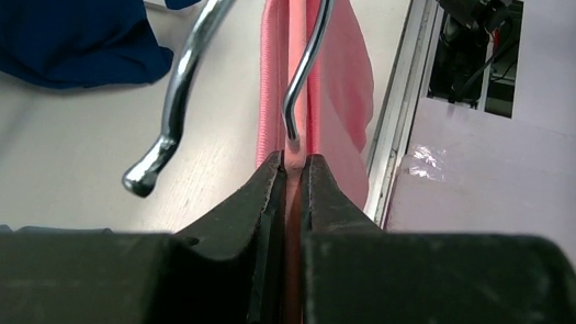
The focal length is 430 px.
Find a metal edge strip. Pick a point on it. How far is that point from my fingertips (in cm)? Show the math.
Where the fingertips would meet: at (297, 162), depth ≈ 14.9 cm
Metal edge strip: at (403, 93), depth ≈ 61.2 cm
Ahead = object depth − fingertip depth = 61.2 − 14.9 = 46.3 cm
Right of the fingertips ≈ 13.3 cm
Down from the fingertips ≈ -4.5 cm
Distance = √(ahead² + right² + down²) = √(46.3² + 13.3² + (-4.5)²) = 48.4 cm
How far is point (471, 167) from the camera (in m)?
0.550
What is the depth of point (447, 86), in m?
0.606
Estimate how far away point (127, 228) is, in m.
0.548
